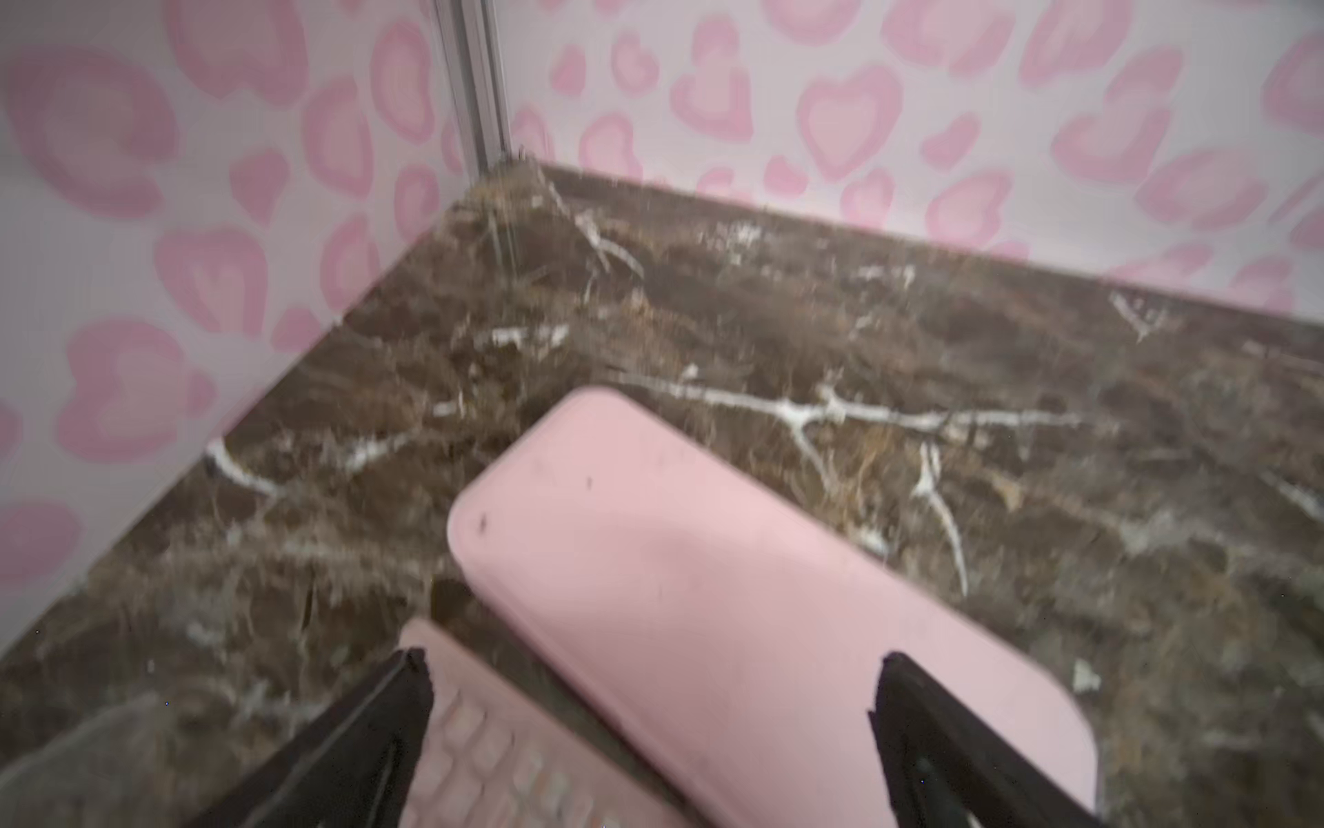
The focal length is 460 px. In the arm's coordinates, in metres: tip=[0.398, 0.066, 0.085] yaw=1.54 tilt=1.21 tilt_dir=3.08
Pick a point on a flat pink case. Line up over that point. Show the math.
Flat pink case: pixel (716, 609)
Spot straight below the gripper: (637, 726)
Offset right in the picture: about 0.025 m
Offset up in the picture: about 0.030 m
Picture right, in the arm's axes = (cos(yaw), sin(yaw)) = (cos(1.54), sin(1.54)) = (0.031, 1.000)
Picture up, in the arm's axes = (-sin(yaw), cos(yaw)) = (-1.000, 0.031)
Move = offset right * picture right + offset up * picture up = 0.025 * (0.031, 1.000) + 0.030 * (-1.000, 0.031) = (-0.029, 0.026) m
New position = tip + move = (0.398, 0.066) + (-0.029, 0.026) = (0.369, 0.092) m
Distance to move = sqrt((-0.029)^2 + 0.026^2) = 0.039 m
Lined up already (within 0.02 m)? 0.039 >= 0.02, so no
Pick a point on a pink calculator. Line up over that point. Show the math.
Pink calculator: pixel (487, 753)
Spot straight below the gripper: (637, 726)
Offset right in the picture: about -0.042 m
Offset up in the picture: about -0.005 m
Picture right, in the arm's axes = (cos(yaw), sin(yaw)) = (cos(1.54), sin(1.54)) = (0.031, 1.000)
Picture up, in the arm's axes = (-sin(yaw), cos(yaw)) = (-1.000, 0.031)
Move = offset right * picture right + offset up * picture up = -0.042 * (0.031, 1.000) + (-0.005) * (-1.000, 0.031) = (0.004, -0.042) m
New position = tip + move = (0.398, 0.066) + (0.004, -0.042) = (0.402, 0.024) m
Distance to move = sqrt(0.004^2 + (-0.042)^2) = 0.042 m
Lined up already (within 0.02 m)? 0.042 >= 0.02, so no
